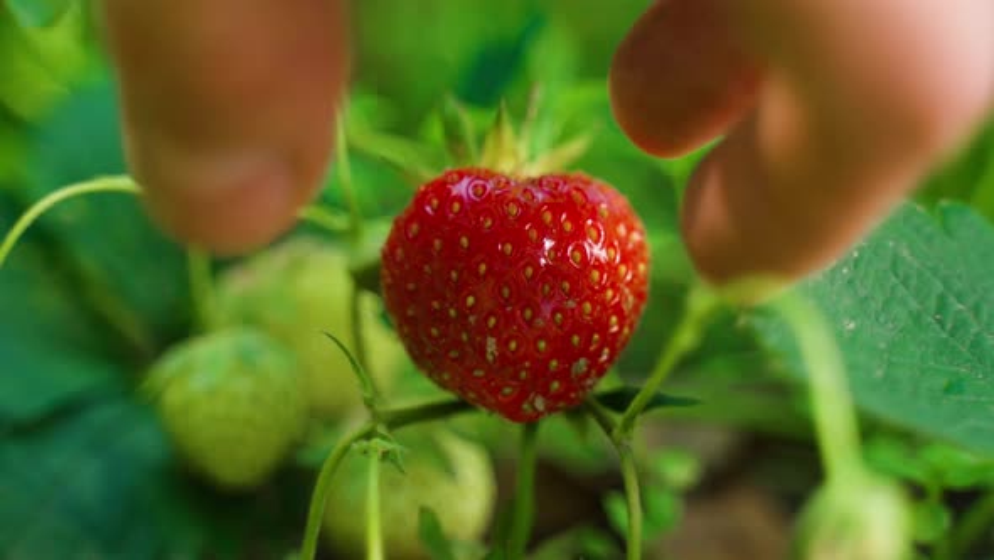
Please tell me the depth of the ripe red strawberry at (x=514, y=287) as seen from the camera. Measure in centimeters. 14.3 centimeters.
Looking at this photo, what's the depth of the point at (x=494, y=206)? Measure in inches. 5.7 inches.
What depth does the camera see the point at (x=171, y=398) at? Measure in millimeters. 194 millimeters.
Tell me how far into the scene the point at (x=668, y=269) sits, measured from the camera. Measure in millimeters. 192 millimeters.
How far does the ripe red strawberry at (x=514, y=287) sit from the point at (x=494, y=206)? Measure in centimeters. 0.8 centimeters.
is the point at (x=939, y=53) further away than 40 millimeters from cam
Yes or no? Yes.
